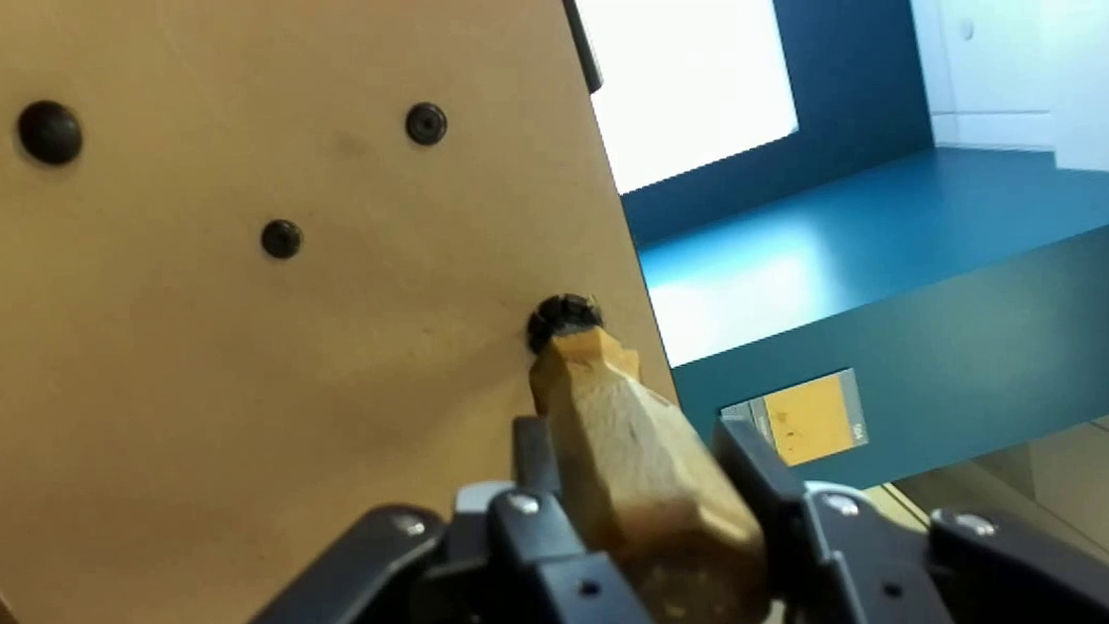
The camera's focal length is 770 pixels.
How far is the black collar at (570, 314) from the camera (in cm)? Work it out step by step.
Real size ≈ 2.9 cm
Edge pixels: (526, 333), (597, 303)
Apparent size = √((597 − 526)² + (333 − 303)²) = 77 px
Depth = focal length × real size ÷ apparent size = 770 × 2.9 ÷ 77 = 29.0 cm
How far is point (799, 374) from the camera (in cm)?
229.6
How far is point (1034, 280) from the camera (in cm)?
218.2
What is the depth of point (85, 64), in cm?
26.7
